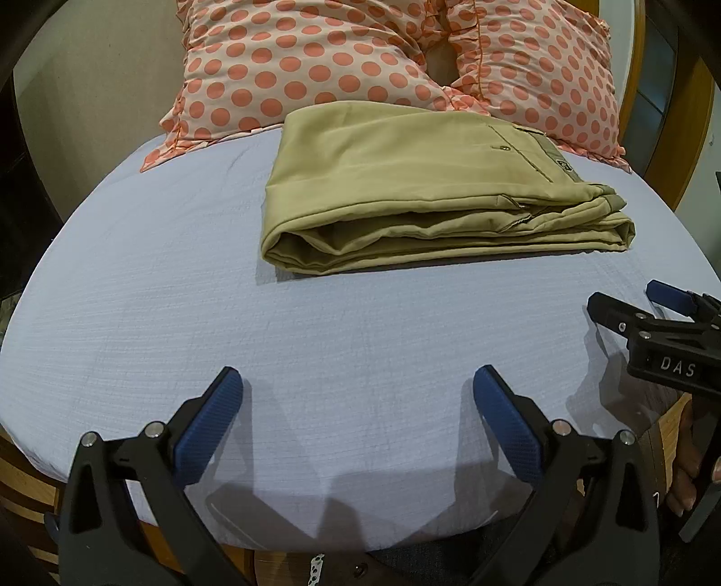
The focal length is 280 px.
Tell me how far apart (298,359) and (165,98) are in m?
0.640

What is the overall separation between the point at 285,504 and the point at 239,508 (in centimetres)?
1.9

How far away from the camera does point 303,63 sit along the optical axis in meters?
0.265

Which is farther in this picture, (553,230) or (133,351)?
(553,230)

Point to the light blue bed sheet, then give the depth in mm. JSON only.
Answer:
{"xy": [225, 315], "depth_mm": 133}

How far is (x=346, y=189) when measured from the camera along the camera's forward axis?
151mm

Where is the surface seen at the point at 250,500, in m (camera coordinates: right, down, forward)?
(-0.042, 0.079, 0.081)

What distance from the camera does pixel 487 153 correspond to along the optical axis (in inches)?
8.69

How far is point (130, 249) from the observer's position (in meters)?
0.167

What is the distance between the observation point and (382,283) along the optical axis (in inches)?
5.76

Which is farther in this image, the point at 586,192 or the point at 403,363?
the point at 586,192

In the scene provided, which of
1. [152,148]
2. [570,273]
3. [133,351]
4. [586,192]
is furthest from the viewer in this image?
[152,148]

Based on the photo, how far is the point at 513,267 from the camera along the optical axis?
154mm

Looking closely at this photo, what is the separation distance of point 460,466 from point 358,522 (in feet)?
0.149

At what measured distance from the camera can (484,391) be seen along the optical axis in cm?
9.7

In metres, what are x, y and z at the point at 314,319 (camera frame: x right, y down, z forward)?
(-0.021, 0.010, 0.133)

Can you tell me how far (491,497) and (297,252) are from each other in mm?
147

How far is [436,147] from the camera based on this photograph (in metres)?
0.225
